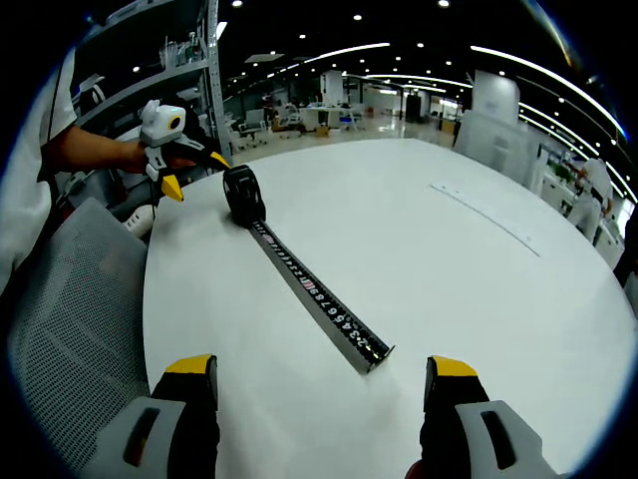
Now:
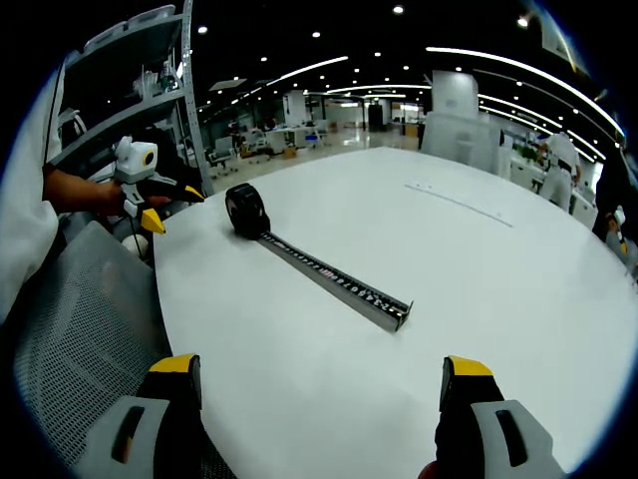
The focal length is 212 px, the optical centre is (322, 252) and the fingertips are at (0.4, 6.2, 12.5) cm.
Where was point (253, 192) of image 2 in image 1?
[249, 176]
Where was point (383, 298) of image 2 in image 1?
[362, 331]
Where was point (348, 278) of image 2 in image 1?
[329, 296]
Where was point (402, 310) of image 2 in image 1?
[381, 351]
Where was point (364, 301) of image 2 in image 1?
[339, 330]
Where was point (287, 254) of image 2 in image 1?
[273, 252]
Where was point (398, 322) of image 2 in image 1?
[370, 366]
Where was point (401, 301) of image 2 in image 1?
[381, 341]
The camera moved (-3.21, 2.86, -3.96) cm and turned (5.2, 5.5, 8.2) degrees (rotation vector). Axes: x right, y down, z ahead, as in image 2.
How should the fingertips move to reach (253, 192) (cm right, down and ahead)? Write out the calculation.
In image 1: (249, 176)
Lens distortion: too large to triangulate
Depth by eye ≈ 31.3 cm
Right of the camera ≈ -10.9 cm
Down from the camera ≈ -9.6 cm
From the fingertips = (right, down, depth) - fingertips = (-10.9, -9.6, 31.3) - (0.4, 6.2, 12.5) = (-11.3, -15.8, 18.8) cm
Between the fingers? no
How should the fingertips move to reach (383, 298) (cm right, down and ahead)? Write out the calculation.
In image 1: (362, 331)
Lens distortion: small
With the camera's turn undone = (362, 331) rotated by (-5.2, -5.5, -8.2) degrees = (355, 347)
Shift in y = 347 - 298 = 49 px
Pixels from centre = 347 - 252 = 95 px
Depth = (focal length × move down - pixels from centre × move ahead) / shift = (212 × 2.86 - 95 × (-3.96)) / 49 = (606.32 - (-376.2)) / 49 = 982.52 / 49 = 20.1 cm
Right of the camera ≈ 6.0 cm
Down from the camera ≈ 4.5 cm
From the fingertips = (right, down, depth) - fingertips = (6.0, 4.5, 20.1) - (0.4, 6.2, 12.5) = (5.6, -1.7, 7.6) cm
Between the fingers? no
